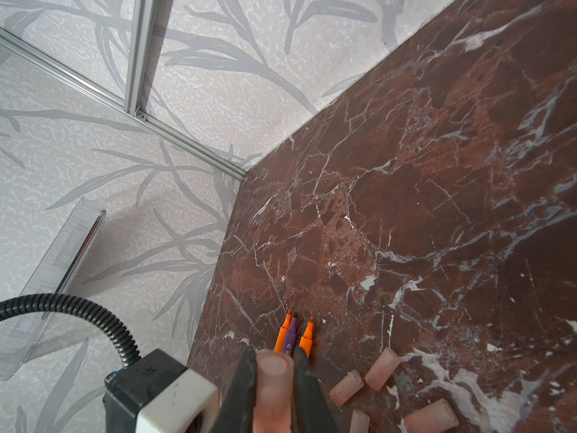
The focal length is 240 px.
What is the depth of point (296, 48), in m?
0.489
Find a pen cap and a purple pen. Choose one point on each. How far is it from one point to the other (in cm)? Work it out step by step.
Pen cap: at (388, 359), depth ≈ 22.5 cm
Purple pen: at (290, 339), depth ≈ 34.3 cm
Difference across the image ≈ 8.9 cm
Depth difference = 34.3 - 22.5 = 11.8 cm
Straight-line distance = √(difference across the image² + depth difference²) = √(8.9² + 11.8²) = 14.8 cm
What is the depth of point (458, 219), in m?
0.230
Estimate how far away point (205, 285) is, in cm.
78.4
